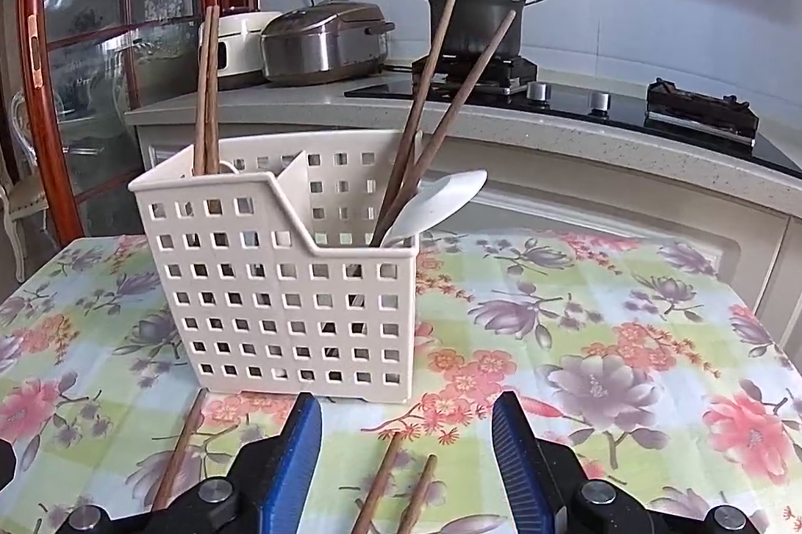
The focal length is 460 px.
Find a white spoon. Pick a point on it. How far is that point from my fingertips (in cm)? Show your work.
Where the fingertips would meet: at (409, 420), depth ≈ 12.9 cm
White spoon: at (441, 199), depth ≈ 21.9 cm
Forward = object depth - fingertip depth = 21.9 - 12.9 = 9.0 cm
Right of the fingertips ≈ 1.6 cm
Down from the fingertips ≈ -8.4 cm
Total distance = sqrt(forward^2 + right^2 + down^2) = sqrt(9.0^2 + 1.6^2 + (-8.4)^2) = 12.4 cm
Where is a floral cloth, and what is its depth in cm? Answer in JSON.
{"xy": [637, 361], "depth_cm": 30.3}
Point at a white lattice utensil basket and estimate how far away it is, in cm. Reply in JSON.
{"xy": [278, 291], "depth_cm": 23.1}
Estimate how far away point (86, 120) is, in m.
1.081
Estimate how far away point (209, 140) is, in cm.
25.8
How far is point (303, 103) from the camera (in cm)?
75.2
